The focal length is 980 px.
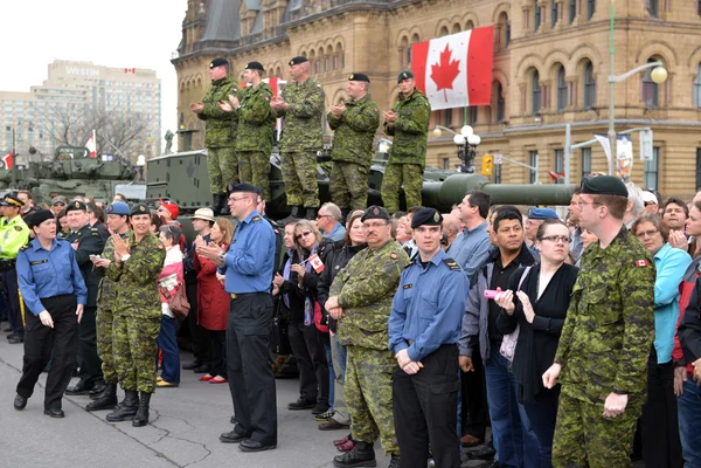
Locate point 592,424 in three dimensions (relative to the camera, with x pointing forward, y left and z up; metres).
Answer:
(5.58, -1.38, -1.08)

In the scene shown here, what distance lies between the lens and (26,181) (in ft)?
94.5

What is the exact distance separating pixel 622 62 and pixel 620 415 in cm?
4158

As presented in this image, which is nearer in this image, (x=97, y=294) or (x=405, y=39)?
(x=97, y=294)

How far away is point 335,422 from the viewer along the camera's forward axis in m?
9.23

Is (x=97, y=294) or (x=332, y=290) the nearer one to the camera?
(x=332, y=290)

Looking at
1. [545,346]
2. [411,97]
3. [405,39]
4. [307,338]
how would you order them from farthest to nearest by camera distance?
[405,39] → [411,97] → [307,338] → [545,346]

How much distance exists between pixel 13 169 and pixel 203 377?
20.4 metres

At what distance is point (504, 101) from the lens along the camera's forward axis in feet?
177

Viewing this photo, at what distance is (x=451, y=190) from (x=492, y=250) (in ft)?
15.7

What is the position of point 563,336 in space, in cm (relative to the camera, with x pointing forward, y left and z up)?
(584, -127, -61)

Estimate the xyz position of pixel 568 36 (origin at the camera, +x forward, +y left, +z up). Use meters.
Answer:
(47.34, -10.54, 9.53)

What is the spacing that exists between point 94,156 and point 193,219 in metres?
17.1

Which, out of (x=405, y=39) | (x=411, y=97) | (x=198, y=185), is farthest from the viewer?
(x=405, y=39)

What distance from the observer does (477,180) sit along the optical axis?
1222 cm

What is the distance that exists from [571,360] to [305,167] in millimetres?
7095

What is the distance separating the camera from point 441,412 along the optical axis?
6777 mm

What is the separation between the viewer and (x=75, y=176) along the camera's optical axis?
88.6ft

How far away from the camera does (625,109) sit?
148 feet

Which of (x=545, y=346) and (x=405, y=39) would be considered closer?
(x=545, y=346)

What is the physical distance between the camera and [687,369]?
6.33 meters

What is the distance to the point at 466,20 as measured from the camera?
2169 inches

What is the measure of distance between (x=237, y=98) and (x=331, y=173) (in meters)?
1.82
